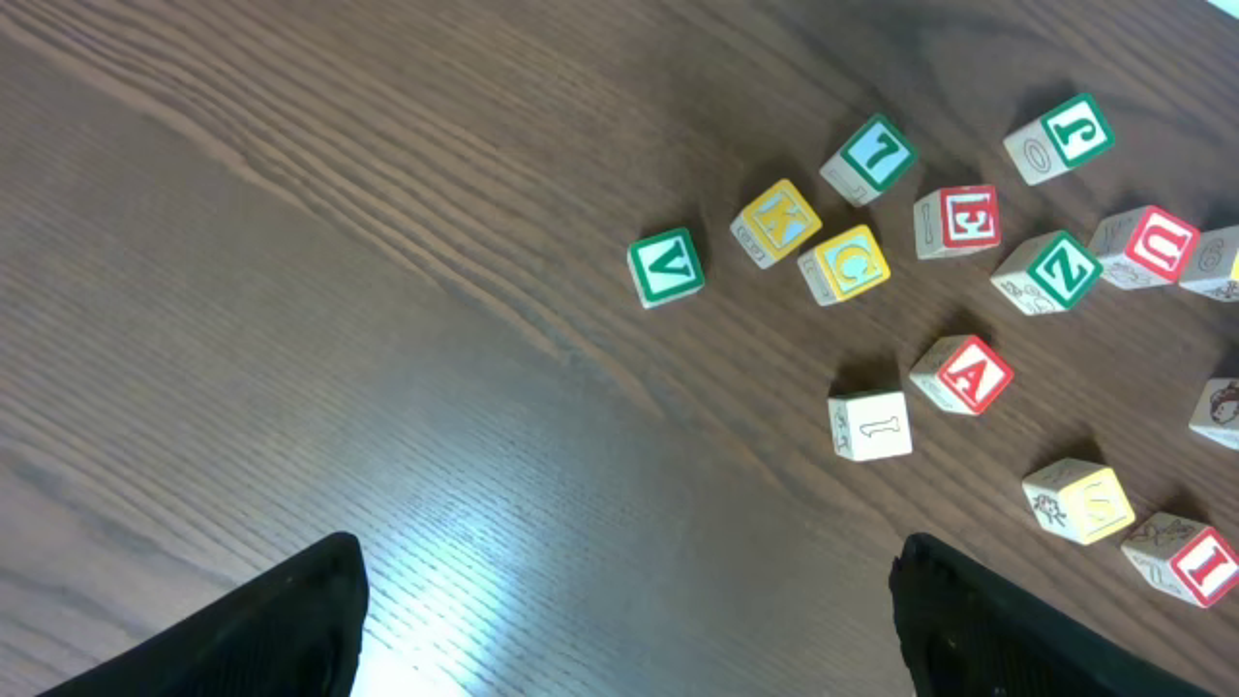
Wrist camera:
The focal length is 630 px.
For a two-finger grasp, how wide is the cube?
My estimate is 0.039 m.

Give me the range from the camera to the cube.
Close to 0.306 m.

